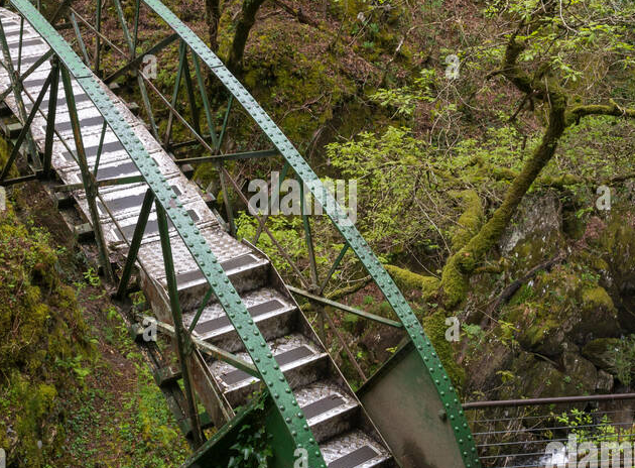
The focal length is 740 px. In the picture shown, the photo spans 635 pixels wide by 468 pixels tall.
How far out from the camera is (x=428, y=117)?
14321 mm

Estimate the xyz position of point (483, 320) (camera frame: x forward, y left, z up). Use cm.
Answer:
(1247, -279, -146)

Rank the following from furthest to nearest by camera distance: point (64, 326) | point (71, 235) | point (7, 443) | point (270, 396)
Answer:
1. point (64, 326)
2. point (7, 443)
3. point (71, 235)
4. point (270, 396)

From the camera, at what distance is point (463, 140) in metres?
11.1

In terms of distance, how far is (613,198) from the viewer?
14142 mm

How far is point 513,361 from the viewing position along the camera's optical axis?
12.5 metres

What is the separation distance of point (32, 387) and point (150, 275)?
4019 millimetres

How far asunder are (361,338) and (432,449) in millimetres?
7059

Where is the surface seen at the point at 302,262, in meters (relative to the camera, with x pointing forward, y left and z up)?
(10.53, 0.21, -0.41)

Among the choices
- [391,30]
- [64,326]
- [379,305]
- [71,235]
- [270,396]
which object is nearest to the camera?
[270,396]

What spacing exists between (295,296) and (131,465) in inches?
162

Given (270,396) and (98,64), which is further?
(98,64)

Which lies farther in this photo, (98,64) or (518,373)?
(518,373)

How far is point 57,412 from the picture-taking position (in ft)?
30.7

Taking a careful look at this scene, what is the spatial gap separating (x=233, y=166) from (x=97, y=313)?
4436mm

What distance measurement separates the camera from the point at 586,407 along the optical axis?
41.7 ft

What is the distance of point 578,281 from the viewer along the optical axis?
1354 centimetres

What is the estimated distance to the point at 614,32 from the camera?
8.98 metres

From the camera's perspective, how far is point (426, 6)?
14.2 metres

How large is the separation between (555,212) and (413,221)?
432cm

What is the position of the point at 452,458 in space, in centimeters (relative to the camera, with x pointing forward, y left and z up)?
(524, -95, -160)

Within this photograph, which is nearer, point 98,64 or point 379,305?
point 98,64

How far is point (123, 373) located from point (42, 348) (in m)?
1.42
